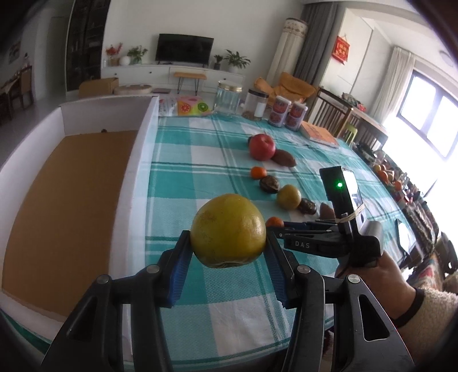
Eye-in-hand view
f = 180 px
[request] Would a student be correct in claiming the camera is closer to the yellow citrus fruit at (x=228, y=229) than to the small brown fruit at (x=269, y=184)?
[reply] Yes
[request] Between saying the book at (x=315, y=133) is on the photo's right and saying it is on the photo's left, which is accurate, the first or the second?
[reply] The first
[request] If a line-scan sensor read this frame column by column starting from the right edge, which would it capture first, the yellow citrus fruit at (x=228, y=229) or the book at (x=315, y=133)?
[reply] The book
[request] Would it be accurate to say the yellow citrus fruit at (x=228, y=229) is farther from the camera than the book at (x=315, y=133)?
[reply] No
